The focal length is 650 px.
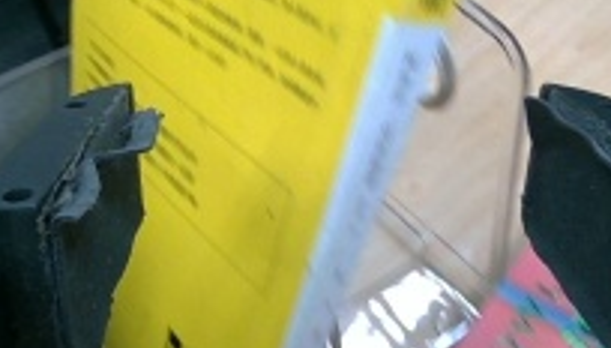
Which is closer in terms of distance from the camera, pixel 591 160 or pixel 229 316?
pixel 591 160

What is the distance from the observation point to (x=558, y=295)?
233 millimetres

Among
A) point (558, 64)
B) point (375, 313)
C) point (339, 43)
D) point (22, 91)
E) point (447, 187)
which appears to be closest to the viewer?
point (339, 43)

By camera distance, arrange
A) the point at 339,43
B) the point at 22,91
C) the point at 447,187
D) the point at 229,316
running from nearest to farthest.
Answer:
the point at 339,43 < the point at 229,316 < the point at 22,91 < the point at 447,187

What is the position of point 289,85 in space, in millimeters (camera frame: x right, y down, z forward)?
(-4, -22, 158)

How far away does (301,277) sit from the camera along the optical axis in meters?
0.167

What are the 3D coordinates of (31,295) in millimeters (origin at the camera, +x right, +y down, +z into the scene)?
(-31, 14, 74)

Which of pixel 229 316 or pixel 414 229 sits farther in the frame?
pixel 414 229

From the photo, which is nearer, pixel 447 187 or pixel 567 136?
pixel 567 136

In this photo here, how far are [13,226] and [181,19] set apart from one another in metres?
0.124

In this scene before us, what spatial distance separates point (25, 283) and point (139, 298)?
0.539 feet

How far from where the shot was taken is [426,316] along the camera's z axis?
29.7cm

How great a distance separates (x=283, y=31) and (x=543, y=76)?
0.291 m

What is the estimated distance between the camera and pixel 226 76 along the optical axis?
6.86 inches

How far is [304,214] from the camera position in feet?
0.532

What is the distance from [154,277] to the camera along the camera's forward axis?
0.725 feet

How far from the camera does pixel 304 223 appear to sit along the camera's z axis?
0.163 m

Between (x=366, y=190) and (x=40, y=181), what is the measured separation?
0.297 ft

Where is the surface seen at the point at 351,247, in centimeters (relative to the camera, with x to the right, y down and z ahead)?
(1.1, 1.8, 16.4)

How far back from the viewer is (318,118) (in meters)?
0.153

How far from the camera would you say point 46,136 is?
0.089 metres

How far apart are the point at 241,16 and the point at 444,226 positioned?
0.653 ft

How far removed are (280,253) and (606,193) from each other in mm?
97
